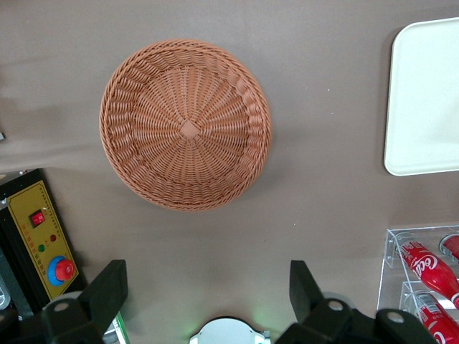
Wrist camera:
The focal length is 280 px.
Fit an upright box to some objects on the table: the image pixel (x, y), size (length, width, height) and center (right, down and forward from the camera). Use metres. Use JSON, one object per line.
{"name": "round wicker basket", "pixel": [186, 125], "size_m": [0.280, 0.280, 0.059], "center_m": [-0.075, -0.075, 0.496]}

